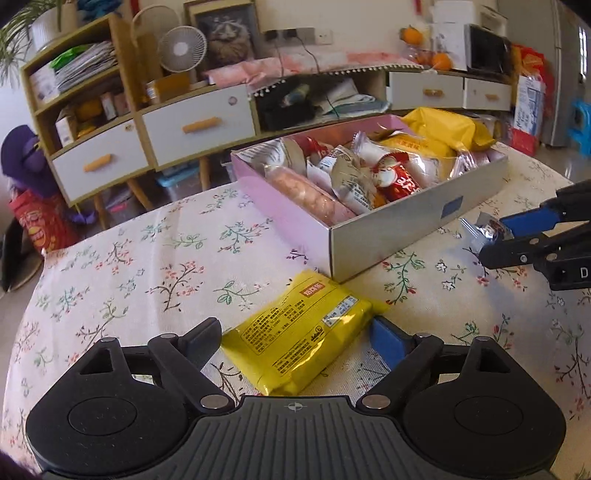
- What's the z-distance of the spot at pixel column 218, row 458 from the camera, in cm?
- roughly 4.1 cm
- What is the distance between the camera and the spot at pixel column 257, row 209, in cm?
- roughly 27.8 cm
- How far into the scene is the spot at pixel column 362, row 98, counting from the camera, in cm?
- roughly 95.2 cm
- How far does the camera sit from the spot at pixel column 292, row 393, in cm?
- roughly 12.0 cm
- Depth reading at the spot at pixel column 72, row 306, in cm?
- roughly 20.4 cm
